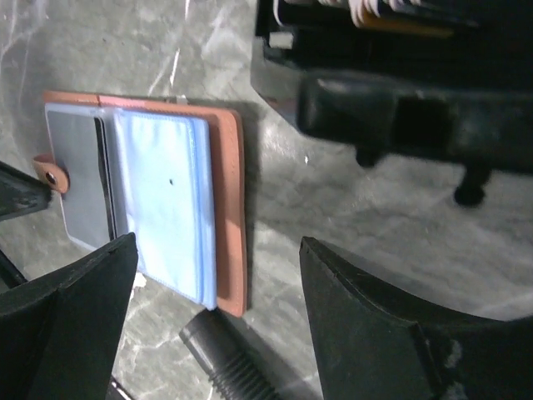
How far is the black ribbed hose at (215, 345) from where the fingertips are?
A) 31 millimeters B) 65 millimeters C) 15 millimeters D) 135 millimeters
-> B) 65 millimeters
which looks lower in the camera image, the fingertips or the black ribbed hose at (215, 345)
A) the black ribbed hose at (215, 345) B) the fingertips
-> A) the black ribbed hose at (215, 345)
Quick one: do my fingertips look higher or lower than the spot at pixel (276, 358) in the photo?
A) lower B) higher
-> B) higher
